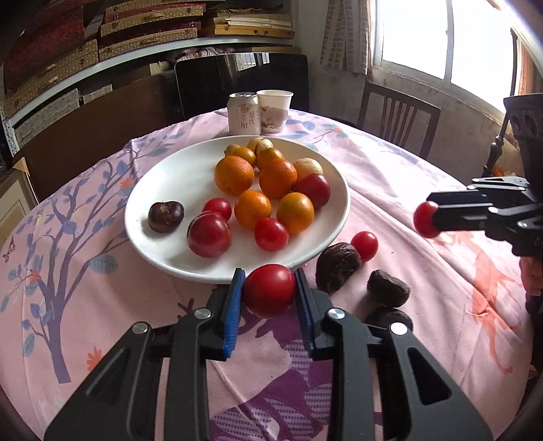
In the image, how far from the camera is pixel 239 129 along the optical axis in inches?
14.57

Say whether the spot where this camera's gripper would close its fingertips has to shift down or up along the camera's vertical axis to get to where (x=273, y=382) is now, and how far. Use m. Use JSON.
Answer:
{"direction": "down", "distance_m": 0.079}

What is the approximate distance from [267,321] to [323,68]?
1.658 meters

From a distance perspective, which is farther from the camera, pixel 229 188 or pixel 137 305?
pixel 229 188

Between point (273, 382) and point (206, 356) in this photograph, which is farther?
point (273, 382)

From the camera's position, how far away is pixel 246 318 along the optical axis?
15.4 cm

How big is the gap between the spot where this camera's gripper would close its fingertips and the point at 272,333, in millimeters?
53

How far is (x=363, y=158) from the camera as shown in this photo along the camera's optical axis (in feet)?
1.065

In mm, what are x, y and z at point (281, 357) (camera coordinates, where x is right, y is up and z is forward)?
(10, -99, 132)

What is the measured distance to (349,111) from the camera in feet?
4.284

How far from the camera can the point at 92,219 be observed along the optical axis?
0.234m

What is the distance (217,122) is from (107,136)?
27.53 inches

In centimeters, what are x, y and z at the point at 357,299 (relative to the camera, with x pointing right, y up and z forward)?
(7.9, -6.7, 16.4)

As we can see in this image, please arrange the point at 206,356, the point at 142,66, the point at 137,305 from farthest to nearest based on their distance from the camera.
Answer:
the point at 142,66 > the point at 137,305 > the point at 206,356

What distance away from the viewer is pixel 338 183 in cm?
23.1

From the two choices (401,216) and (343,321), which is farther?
(401,216)

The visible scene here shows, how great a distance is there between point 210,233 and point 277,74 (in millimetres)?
1349

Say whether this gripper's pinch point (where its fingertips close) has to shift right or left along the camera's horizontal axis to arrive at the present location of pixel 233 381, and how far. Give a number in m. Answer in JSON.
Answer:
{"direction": "left", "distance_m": 0.025}

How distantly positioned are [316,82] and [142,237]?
1.646m

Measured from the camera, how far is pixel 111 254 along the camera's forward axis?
0.187 meters

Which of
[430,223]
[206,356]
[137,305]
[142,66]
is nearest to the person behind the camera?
[206,356]

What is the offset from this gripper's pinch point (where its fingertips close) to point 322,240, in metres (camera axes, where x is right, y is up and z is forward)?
(0.046, 0.020, 0.045)

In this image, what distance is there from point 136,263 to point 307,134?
37.2 cm

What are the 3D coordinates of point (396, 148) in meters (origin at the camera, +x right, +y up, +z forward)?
(0.271, 0.160, 0.361)

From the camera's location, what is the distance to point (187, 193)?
0.255 meters

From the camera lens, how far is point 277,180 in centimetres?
22.1

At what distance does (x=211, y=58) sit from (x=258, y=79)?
13.41 inches
